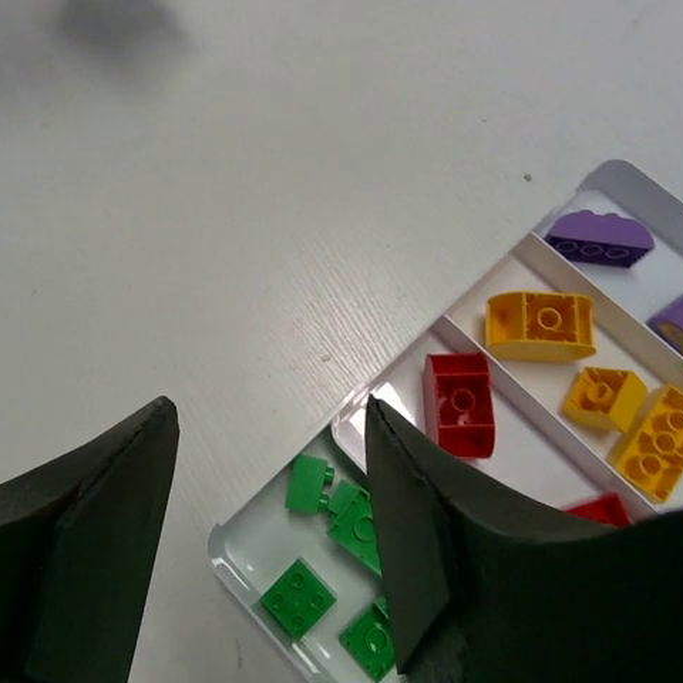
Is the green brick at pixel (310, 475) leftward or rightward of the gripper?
Right.
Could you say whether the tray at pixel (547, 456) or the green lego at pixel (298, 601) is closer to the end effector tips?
The green lego.
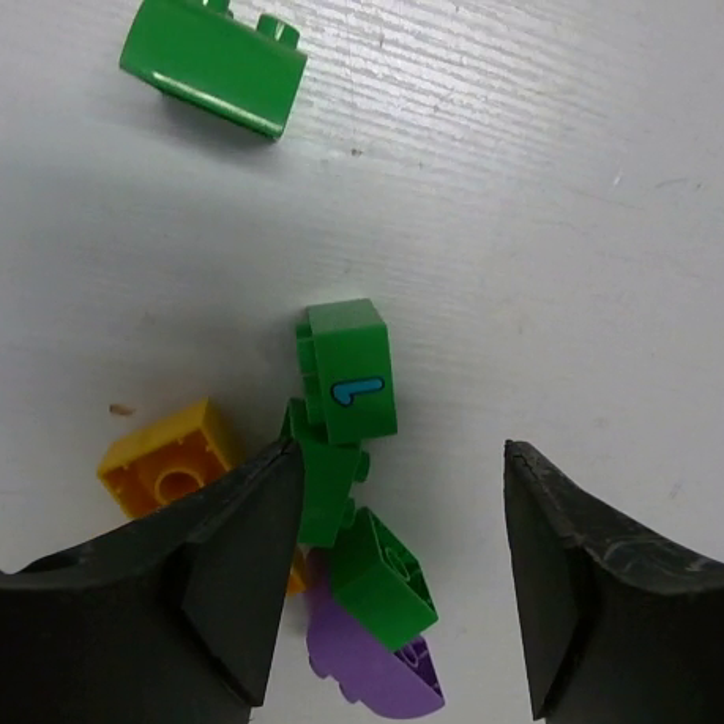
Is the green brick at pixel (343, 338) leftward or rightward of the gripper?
Left.
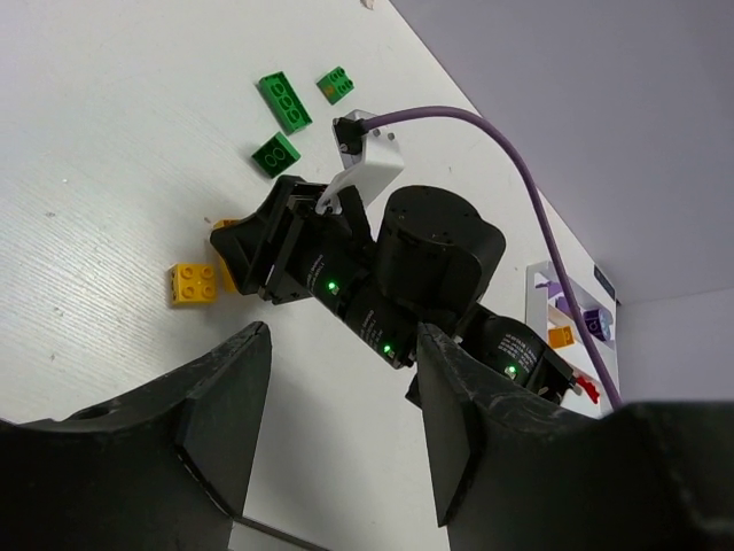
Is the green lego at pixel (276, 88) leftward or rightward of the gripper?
Left.
